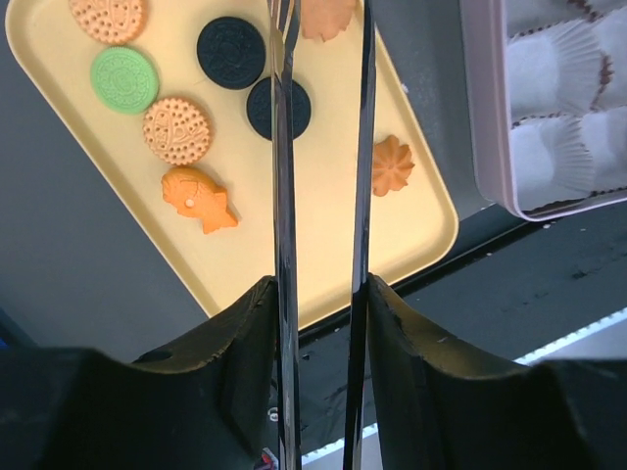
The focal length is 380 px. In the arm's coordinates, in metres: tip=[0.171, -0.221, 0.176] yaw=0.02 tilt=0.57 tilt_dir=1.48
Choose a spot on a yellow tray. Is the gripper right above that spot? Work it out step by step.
Yellow tray: at (220, 263)
Going straight down, the gripper lands at: (310, 198)
Offset right in the image ≈ -0.075 m
Offset up in the image ≈ -0.055 m
Image right, in the arm's axes = (cos(yaw), sin(yaw)) = (cos(0.02), sin(0.02)) = (1.000, 0.020)
Image up, in the arm's axes = (-sin(yaw), cos(yaw)) = (-0.020, 1.000)
Move = offset right * image right + offset up * image up = -0.075 * (1.000, 0.020) + (-0.055) * (-0.020, 1.000) = (-0.074, -0.057) m
Goal = tip + move = (0.171, -0.221) + (-0.074, -0.057) = (0.097, -0.278) m
Length of the move = sqrt((-0.074)^2 + (-0.057)^2) = 0.093 m
Lined up (within 0.02 m)? 0.093 >= 0.02, so no
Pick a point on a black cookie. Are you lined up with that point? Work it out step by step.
Black cookie: at (229, 48)
Going straight down, the gripper lands at: (310, 198)
Offset right in the image ≈ -0.052 m
Offset up in the image ≈ 0.107 m
Image right, in the arm's axes = (cos(yaw), sin(yaw)) = (cos(0.02), sin(0.02)) = (1.000, 0.020)
Image up, in the arm's axes = (-sin(yaw), cos(yaw)) = (-0.020, 1.000)
Move = offset right * image right + offset up * image up = -0.052 * (1.000, 0.020) + 0.107 * (-0.020, 1.000) = (-0.054, 0.106) m
Goal = tip + move = (0.171, -0.221) + (-0.054, 0.106) = (0.117, -0.115) m
Length of the move = sqrt((-0.054)^2 + 0.106^2) = 0.119 m
Lined up (within 0.02 m)? 0.119 >= 0.02, so no
